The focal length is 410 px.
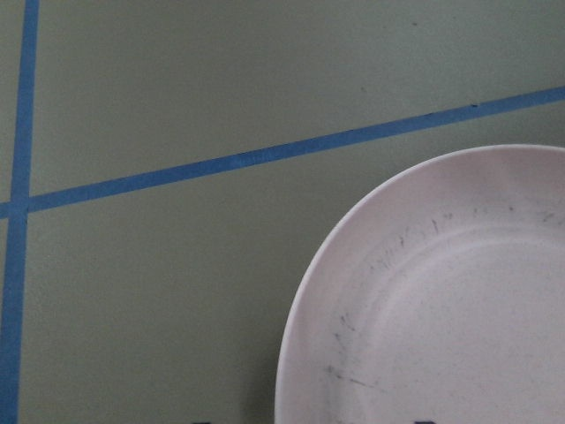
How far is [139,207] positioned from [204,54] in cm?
11.4

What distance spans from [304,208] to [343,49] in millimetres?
119

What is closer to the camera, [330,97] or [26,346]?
[26,346]

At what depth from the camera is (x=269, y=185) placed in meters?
0.222

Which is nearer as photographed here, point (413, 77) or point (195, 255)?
point (195, 255)

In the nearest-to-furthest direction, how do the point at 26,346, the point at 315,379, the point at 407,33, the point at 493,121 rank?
the point at 315,379 < the point at 26,346 < the point at 493,121 < the point at 407,33

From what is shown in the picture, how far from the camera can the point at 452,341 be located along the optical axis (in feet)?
0.577

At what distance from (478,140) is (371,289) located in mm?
115

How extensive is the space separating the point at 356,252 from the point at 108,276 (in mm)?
121

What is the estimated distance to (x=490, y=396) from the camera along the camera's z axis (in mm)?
166

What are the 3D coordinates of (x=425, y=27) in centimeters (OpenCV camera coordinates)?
(9.5, -12.4, 27.3)

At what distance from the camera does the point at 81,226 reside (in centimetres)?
21.4

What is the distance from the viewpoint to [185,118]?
0.799ft

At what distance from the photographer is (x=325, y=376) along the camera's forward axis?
16.4 centimetres

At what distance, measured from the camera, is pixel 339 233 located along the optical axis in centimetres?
17.3

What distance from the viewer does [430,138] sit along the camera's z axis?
0.234m

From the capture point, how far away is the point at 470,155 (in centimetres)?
18.9

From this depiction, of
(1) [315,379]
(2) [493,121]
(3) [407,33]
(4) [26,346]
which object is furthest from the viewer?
(3) [407,33]

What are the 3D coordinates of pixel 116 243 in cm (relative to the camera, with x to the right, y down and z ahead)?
(-8.5, 1.5, 20.9)

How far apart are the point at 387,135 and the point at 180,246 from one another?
13.0 centimetres

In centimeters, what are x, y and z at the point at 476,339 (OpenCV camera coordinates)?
(8.3, 5.4, 17.6)

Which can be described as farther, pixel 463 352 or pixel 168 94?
pixel 168 94

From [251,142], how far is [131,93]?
0.085 metres
